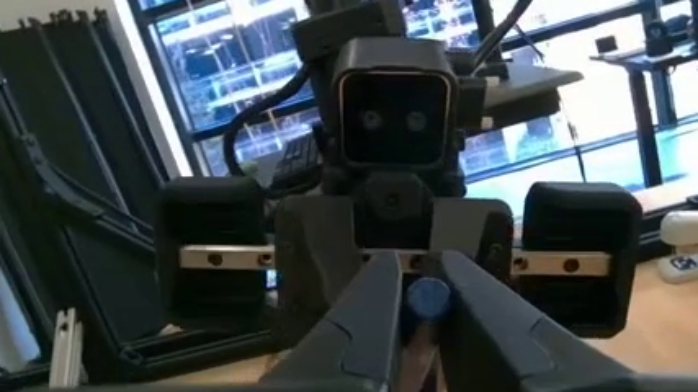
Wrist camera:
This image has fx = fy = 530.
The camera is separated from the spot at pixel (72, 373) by 560 millimeters.
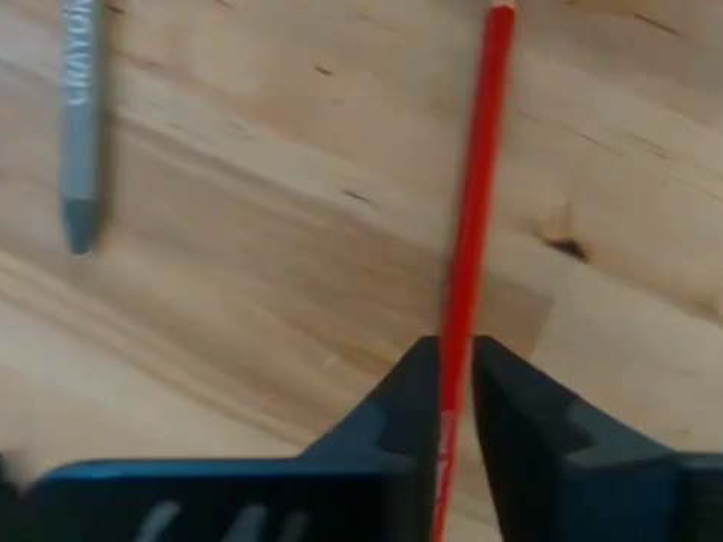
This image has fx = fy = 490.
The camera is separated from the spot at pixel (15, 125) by 140 millimeters.
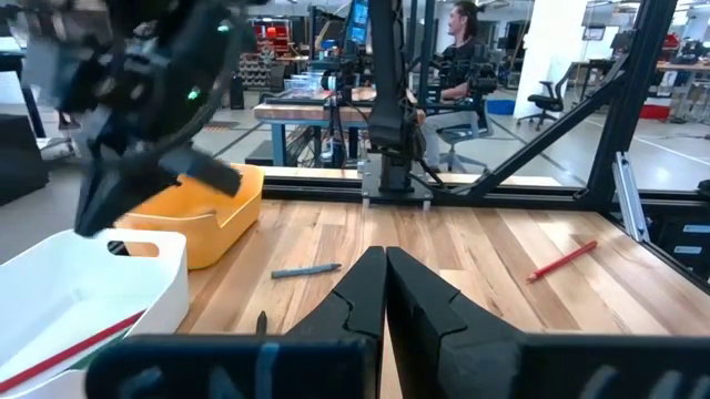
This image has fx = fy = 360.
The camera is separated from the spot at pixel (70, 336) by 341 millimeters.
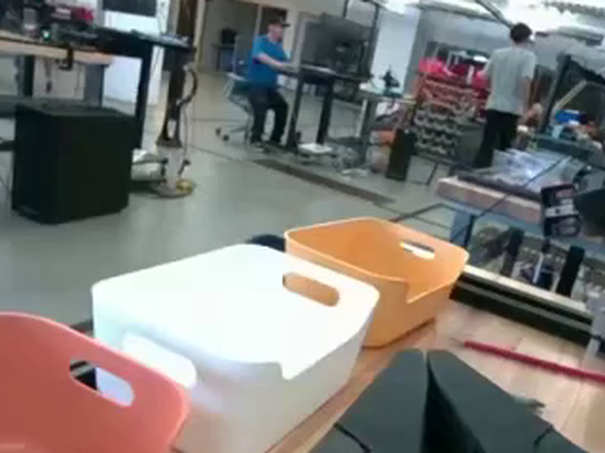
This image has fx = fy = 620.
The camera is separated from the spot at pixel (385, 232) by 755 millimeters.
